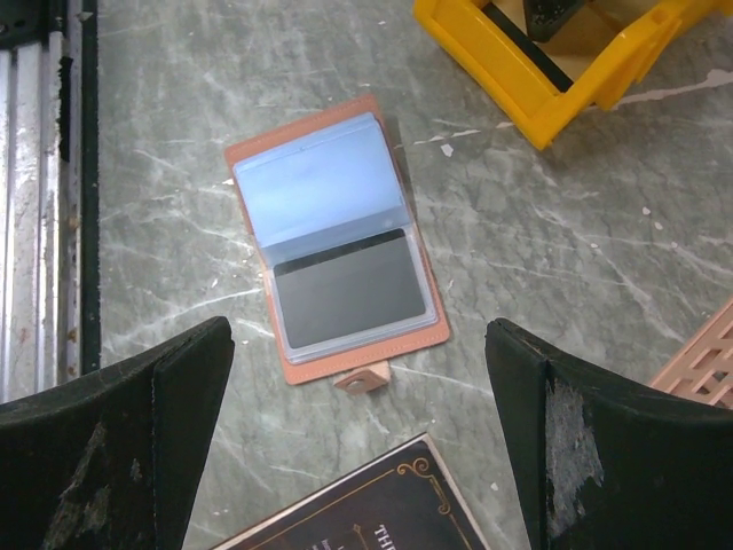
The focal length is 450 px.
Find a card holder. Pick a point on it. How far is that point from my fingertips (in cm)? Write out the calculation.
Where the fingertips would meet: pixel (365, 322), depth ≈ 14.9 cm
Card holder: pixel (349, 283), depth ≈ 27.3 cm
Ahead = object depth − fingertip depth = 27.3 − 14.9 = 12.4 cm
Right of the fingertips ≈ -1.2 cm
Down from the fingertips ≈ -1.0 cm
Total distance = √(ahead² + right² + down²) = √(12.4² + (-1.2)² + (-1.0)²) = 12.5 cm
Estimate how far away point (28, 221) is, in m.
0.338
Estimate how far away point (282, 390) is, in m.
0.281
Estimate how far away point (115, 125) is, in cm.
33.8
